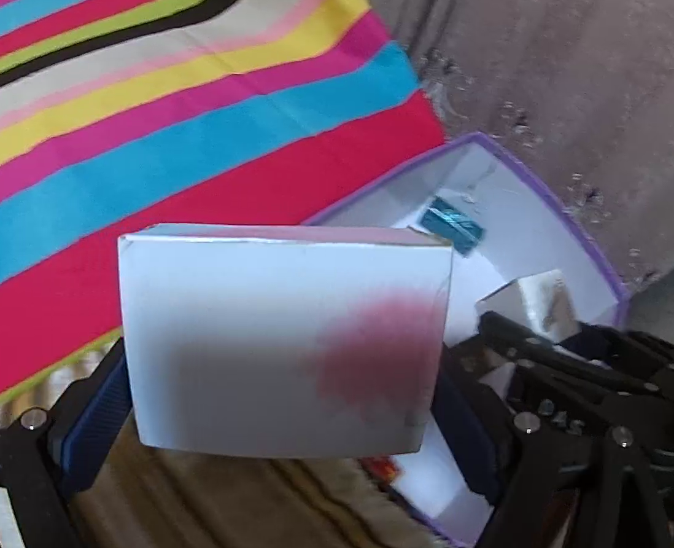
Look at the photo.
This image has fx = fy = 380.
<question>Tell me if the box at column 583, row 236 is beyond 0.2 m from the camera.</question>
<answer>yes</answer>
<question>Out of the pink blotch at column 384, row 353 and the point at column 234, row 110, which is closer in?</question>
<answer>the pink blotch at column 384, row 353</answer>
<question>What's the depth of the point at column 195, row 434 in this frame in m?</question>
<answer>0.092 m</answer>
<question>From the camera, how far is the point at column 279, row 255 in m?</question>
<answer>0.087 m</answer>
<question>Find the depth of the point at column 392, row 8. [m]</question>
<answer>0.787 m</answer>
<question>Compute the depth of the point at column 278, row 80 in camera coordinates. [m]</question>
<answer>0.316 m</answer>
